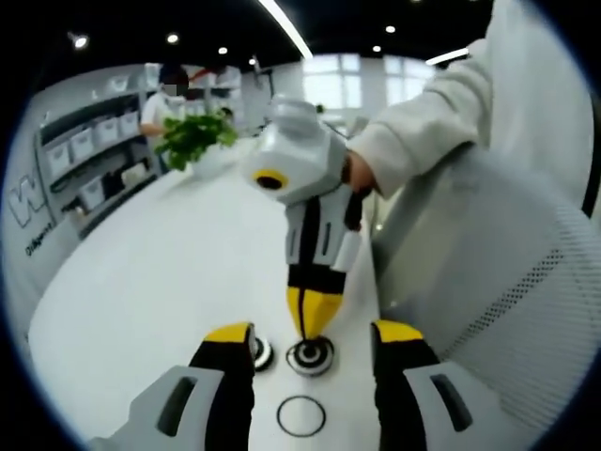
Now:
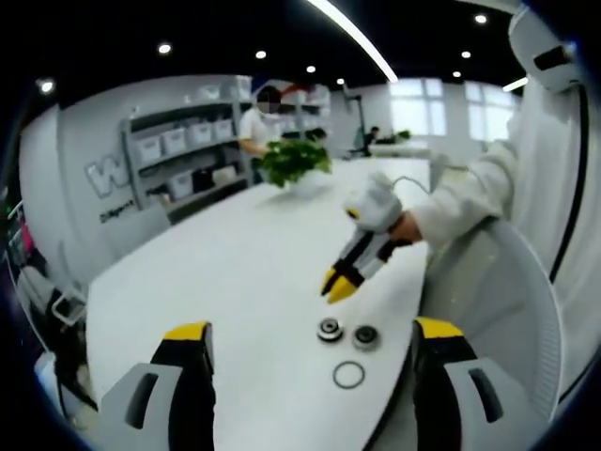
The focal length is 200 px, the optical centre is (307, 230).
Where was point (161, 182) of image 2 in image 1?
[73, 195]
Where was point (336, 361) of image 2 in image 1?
[277, 398]
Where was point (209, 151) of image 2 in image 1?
[117, 151]
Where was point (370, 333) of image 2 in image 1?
[317, 350]
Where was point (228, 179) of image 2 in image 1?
[138, 178]
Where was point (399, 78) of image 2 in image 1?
[314, 55]
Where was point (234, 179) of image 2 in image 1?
[144, 177]
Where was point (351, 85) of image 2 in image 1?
[264, 65]
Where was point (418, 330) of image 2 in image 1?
on the gripper
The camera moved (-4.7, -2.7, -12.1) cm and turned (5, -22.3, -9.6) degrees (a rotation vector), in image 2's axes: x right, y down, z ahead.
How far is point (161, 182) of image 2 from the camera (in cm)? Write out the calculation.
In image 1: (73, 195)
Lens distortion: too large to triangulate
Depth by eye ~ 204.2 cm
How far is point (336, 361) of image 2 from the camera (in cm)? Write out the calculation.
In image 1: (277, 398)
Lens distortion: too large to triangulate
Depth by eye ~ 24.9 cm
